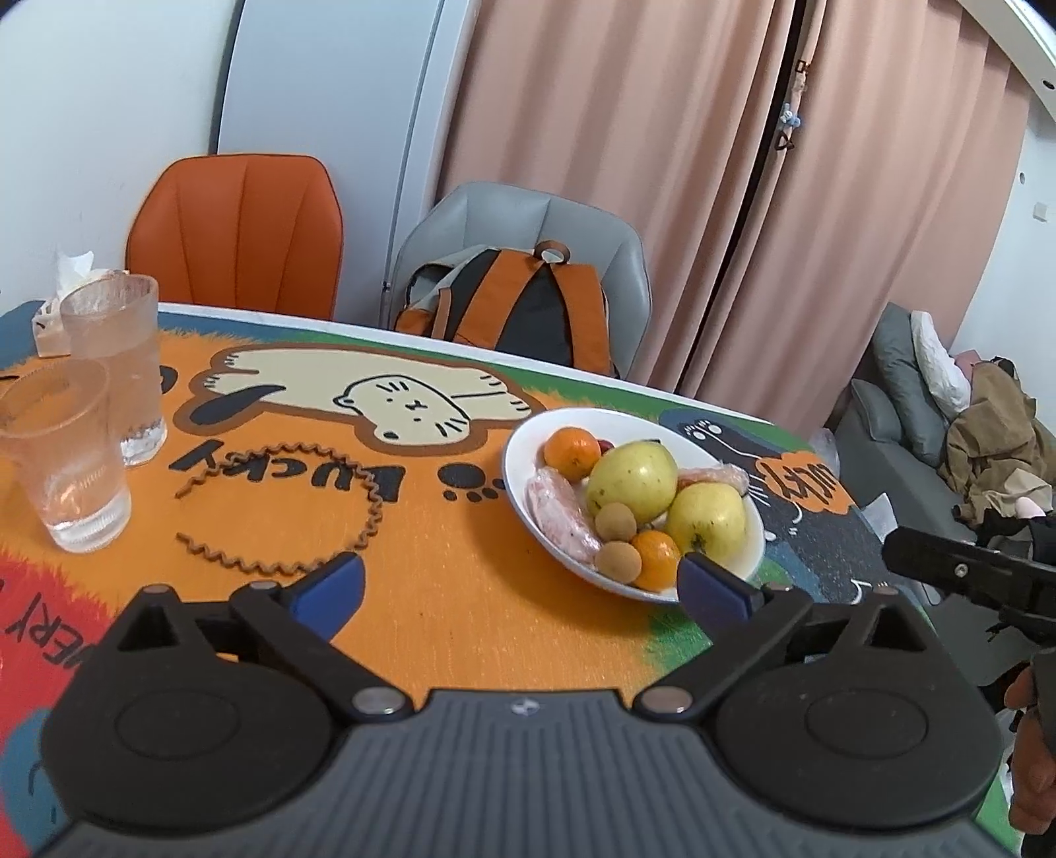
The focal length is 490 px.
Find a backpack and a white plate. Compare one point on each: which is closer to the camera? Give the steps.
Backpack: at (536, 305), depth ~ 78.9 cm
White plate: at (522, 460), depth ~ 35.5 cm
Comparison: 35.5 < 78.9
Closer to the camera: white plate
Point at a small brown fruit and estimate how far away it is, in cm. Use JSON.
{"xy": [618, 561], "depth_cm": 27.9}
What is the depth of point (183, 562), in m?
0.237
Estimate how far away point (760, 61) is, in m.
1.094
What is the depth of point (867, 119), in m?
1.158
